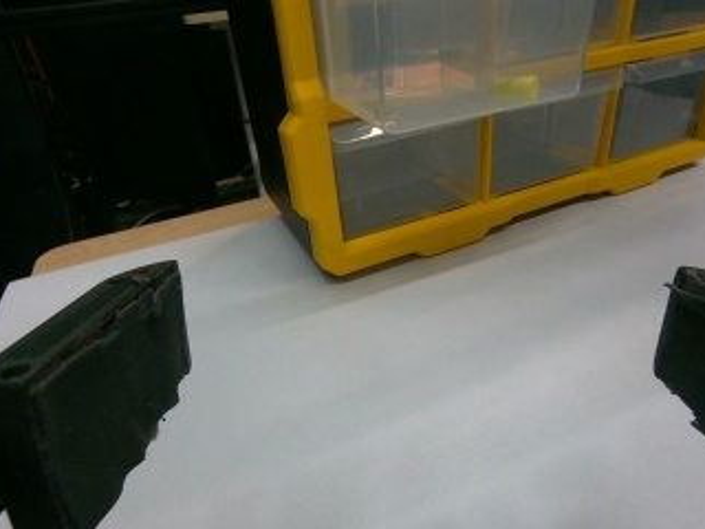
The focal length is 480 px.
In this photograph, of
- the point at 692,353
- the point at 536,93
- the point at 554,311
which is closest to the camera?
the point at 692,353

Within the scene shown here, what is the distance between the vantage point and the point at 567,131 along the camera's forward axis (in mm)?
363

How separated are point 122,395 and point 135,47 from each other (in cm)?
171.2

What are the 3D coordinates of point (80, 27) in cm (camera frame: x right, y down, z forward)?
(-50.0, -43.6, 90.1)

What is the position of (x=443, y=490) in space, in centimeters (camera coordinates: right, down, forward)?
(3.8, 9.3, 19.4)

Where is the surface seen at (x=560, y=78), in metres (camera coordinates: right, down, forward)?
(0.108, -0.096, 0.241)

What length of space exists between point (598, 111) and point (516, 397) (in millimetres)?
256

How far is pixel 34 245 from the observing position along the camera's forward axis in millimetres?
1221

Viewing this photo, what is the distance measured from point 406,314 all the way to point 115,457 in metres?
0.233

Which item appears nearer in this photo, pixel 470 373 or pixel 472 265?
pixel 470 373

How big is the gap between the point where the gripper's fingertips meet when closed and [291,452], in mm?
138

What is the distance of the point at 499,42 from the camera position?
0.741ft

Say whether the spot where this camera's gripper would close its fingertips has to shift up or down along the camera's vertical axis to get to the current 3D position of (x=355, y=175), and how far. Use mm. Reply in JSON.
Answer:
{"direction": "up", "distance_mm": 64}

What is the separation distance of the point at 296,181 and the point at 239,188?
1.734 metres

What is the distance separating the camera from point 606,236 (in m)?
0.347

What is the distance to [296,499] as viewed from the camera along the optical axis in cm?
19.8

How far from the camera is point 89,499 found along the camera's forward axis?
6.8 centimetres

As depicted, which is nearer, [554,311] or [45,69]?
[554,311]

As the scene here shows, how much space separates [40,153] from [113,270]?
103.3 cm

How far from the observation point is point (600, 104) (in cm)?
36.2

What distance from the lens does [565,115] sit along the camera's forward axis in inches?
13.96

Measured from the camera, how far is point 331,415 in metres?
0.235

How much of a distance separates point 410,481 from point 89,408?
161 mm

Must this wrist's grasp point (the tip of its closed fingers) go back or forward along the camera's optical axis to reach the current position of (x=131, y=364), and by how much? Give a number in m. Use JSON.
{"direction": "back", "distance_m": 0.036}

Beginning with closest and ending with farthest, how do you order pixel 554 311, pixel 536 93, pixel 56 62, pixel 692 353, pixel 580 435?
pixel 692 353 < pixel 580 435 < pixel 536 93 < pixel 554 311 < pixel 56 62

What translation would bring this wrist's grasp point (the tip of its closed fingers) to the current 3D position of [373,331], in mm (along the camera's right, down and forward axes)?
(-3, 32, 172)

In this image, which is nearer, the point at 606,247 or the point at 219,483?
the point at 219,483
